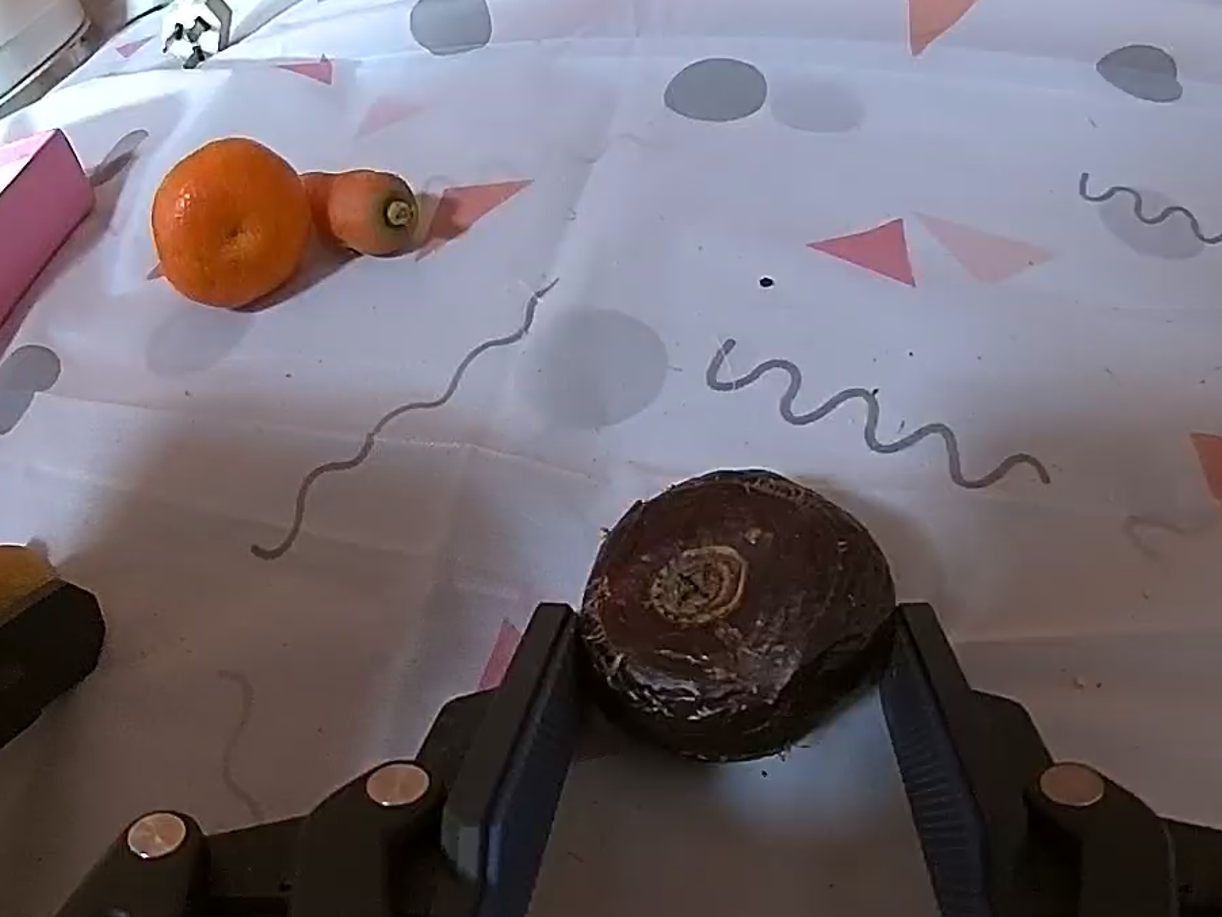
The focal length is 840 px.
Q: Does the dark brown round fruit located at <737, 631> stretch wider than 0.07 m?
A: nope
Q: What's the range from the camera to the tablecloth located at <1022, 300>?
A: Somewhere near 17.5 cm.
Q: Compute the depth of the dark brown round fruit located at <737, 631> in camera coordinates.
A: Looks like 10.5 cm.
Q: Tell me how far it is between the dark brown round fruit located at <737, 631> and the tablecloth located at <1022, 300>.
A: Roughly 10.8 cm in a straight line.
